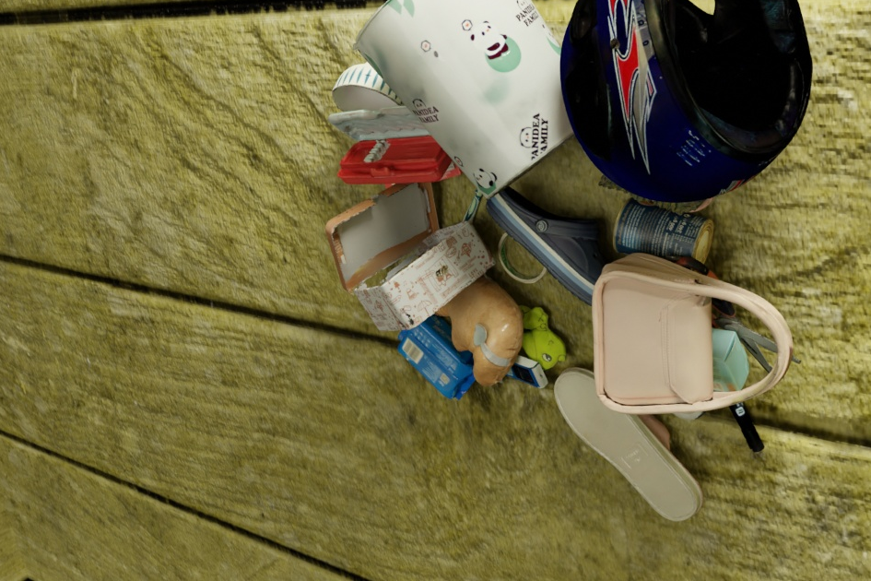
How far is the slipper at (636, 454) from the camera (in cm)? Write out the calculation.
Edges: (557, 377), (695, 513)
True size parallel to the image plane ≈ 28.2 cm
Size in the image = √((695 - 557)² + (513 - 377)²) = 194 px
Focal length ≈ 850 px
Depth = focal length × true size / size in the image = 850 × 28.2 / 194 = 123.6 cm
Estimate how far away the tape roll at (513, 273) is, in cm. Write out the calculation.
Edges: (498, 240), (542, 278)
True size parallel to the image plane ≈ 8.6 cm
Size in the image = √((542 - 498)² + (278 - 240)²) = 58 px
Depth = focal length × true size / size in the image = 850 × 8.6 / 58 = 126.0 cm
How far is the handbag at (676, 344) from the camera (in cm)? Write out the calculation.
Edges: (592, 333), (791, 333)
True size parallel to the image plane ≈ 23.8 cm
Size in the image = 791 - 592 = 199 px
Depth = focal length × true size / size in the image = 850 × 23.8 / 199 = 101.7 cm
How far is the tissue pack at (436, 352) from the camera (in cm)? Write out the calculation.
Edges: (402, 330), (464, 393)
True size parallel to the image plane ≈ 14.5 cm
Size in the image = √((464 - 402)² + (393 - 330)²) = 88 px
Depth = focal length × true size / size in the image = 850 × 14.5 / 88 = 140.1 cm
